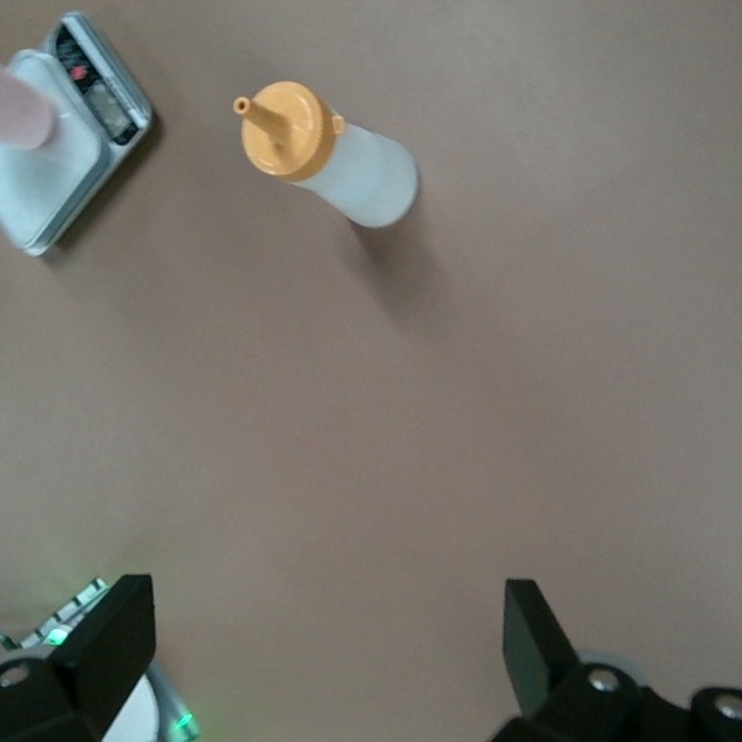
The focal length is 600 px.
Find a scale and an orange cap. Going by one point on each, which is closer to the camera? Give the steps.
Scale: pixel (37, 189), depth ≈ 57.4 cm
Orange cap: pixel (292, 127), depth ≈ 33.8 cm
Compare the depths: 33.8 < 57.4
Answer: orange cap
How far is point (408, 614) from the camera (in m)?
0.517
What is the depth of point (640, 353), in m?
0.432
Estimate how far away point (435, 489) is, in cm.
49.7
